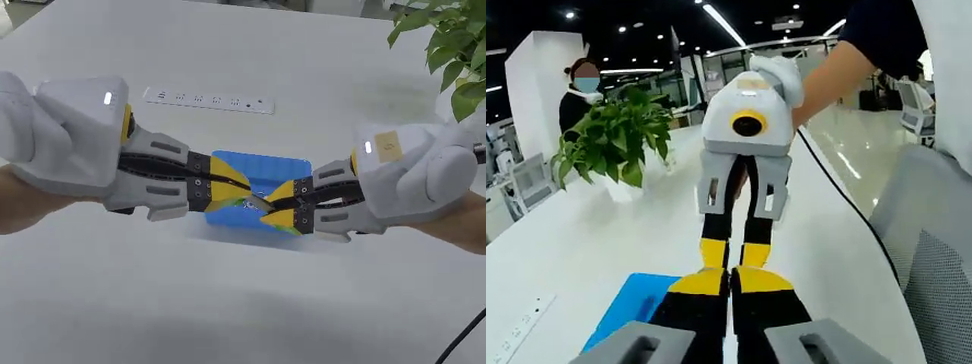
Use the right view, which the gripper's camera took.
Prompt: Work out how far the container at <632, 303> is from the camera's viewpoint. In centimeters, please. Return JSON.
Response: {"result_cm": 27.6}

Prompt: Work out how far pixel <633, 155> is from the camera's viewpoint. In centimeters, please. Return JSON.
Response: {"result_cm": 57.3}

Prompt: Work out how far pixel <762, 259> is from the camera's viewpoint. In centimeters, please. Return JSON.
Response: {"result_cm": 16.9}

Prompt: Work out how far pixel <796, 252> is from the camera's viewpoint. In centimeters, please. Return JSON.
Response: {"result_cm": 35.9}

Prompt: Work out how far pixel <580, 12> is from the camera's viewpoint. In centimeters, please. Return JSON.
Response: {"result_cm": 223.6}

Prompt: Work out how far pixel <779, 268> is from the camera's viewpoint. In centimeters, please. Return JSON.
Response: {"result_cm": 33.5}

